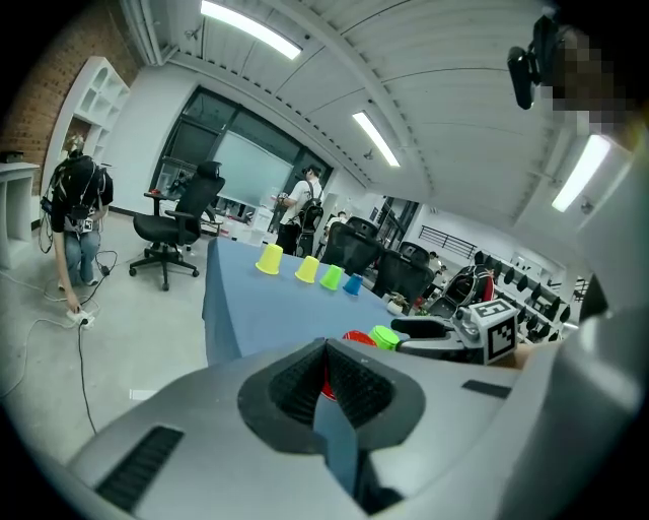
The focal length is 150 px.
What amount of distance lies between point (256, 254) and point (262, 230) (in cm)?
257.9

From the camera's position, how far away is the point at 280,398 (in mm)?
62

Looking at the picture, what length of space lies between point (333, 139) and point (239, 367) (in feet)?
12.997

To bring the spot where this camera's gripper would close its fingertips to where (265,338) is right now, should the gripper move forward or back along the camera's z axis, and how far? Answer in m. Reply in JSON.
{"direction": "forward", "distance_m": 0.110}

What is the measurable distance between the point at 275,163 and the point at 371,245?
3036mm

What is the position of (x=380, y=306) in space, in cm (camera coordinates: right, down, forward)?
(25.8, 19.4, 63.5)

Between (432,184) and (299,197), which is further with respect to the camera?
(432,184)

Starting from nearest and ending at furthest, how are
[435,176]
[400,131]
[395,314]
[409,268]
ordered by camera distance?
[395,314]
[409,268]
[400,131]
[435,176]

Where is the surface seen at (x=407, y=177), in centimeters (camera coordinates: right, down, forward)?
(190.5, -190.3, 291.2)

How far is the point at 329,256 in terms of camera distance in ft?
4.800

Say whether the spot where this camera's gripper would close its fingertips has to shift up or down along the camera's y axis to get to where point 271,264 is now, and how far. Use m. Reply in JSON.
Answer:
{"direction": "up", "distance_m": 0.046}

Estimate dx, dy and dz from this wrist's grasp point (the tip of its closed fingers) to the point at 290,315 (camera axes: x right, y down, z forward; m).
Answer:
(-0.075, 0.060, 0.201)

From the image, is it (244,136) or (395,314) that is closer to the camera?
(395,314)

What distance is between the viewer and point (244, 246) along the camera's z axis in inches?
22.73

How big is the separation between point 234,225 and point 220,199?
817 millimetres

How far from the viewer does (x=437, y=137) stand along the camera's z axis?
4.916ft

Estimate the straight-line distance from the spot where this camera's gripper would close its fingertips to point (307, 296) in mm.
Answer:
328

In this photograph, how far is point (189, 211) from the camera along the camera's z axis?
3.729 feet

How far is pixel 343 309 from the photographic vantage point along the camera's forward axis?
1.491 feet

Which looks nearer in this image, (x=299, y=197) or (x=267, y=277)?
(x=267, y=277)

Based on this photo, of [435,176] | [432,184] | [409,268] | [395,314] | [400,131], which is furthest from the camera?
[432,184]

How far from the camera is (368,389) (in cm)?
6.4

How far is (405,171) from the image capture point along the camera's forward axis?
2.736m

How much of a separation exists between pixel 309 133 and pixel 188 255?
3166 millimetres

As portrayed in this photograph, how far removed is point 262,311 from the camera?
11.01 inches

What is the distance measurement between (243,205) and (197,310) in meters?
2.707

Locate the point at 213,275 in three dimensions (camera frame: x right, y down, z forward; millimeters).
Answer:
(-305, 38, 378)
